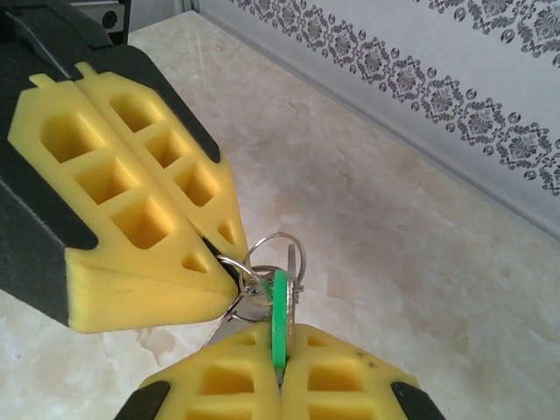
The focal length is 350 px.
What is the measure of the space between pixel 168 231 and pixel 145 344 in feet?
0.995

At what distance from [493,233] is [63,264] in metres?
0.494

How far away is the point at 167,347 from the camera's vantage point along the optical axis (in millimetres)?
337

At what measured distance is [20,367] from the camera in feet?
1.044

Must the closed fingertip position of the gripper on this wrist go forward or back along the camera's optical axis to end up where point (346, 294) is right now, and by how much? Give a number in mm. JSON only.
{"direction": "forward", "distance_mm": 289}

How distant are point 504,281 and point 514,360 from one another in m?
0.092

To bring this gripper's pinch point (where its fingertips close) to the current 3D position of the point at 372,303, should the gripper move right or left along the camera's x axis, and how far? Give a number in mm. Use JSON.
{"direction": "right", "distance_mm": 101}

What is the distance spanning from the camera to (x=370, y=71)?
0.534m

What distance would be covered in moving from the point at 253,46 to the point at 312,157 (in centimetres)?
30.8

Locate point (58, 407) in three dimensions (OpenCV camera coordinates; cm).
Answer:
(-19.7, 17.2, 30.2)

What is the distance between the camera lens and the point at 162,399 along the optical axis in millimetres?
59

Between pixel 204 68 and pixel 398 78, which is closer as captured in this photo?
pixel 398 78

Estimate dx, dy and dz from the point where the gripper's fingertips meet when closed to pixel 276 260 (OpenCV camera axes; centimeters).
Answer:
(-0.4, 1.9, 30.6)

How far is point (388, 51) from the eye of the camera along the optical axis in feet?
1.619

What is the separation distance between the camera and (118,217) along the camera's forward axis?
7.4 centimetres

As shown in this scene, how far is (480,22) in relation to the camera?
39.4 cm

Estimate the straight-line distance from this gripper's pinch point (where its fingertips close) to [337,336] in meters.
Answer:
0.284

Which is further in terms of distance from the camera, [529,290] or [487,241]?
[487,241]

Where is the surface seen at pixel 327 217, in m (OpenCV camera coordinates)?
(0.060, 0.005, 0.439)

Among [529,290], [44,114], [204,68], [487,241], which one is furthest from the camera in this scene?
[204,68]

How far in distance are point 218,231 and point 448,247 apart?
0.406 meters

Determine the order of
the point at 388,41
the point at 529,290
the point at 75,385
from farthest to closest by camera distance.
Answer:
1. the point at 388,41
2. the point at 529,290
3. the point at 75,385

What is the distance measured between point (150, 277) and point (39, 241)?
0.071ft

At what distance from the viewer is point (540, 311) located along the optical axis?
385mm

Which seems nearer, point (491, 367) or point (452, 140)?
point (491, 367)

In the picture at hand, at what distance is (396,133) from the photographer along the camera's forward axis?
55.3 cm

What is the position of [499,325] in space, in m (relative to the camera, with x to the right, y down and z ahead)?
(0.240, 0.122, 0.373)
